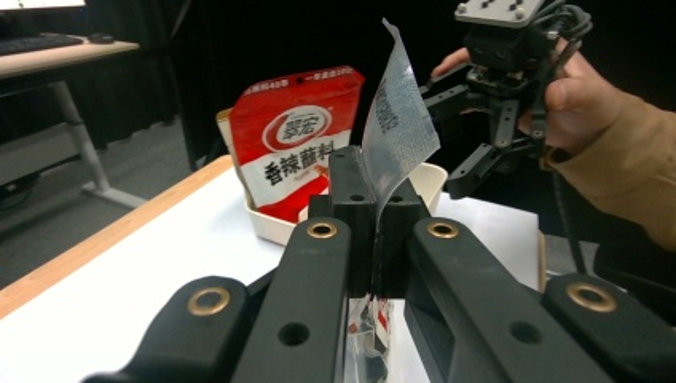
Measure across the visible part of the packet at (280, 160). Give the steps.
Physical size ≈ 17.5 cm
Edges: (267, 214), (302, 73)
Apparent size = √((302 − 267)² + (214 − 73)²) = 145 px
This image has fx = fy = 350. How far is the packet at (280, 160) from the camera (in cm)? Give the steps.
Depth = focal length × physical size / apparent size = 350 × 17.5 / 145 = 42.2 cm
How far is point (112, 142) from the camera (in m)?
2.252
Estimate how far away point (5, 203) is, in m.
1.725
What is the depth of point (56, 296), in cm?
38.3
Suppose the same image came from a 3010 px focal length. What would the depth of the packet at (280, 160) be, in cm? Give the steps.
Depth = focal length × physical size / apparent size = 3010 × 17.5 / 145 = 363.3 cm
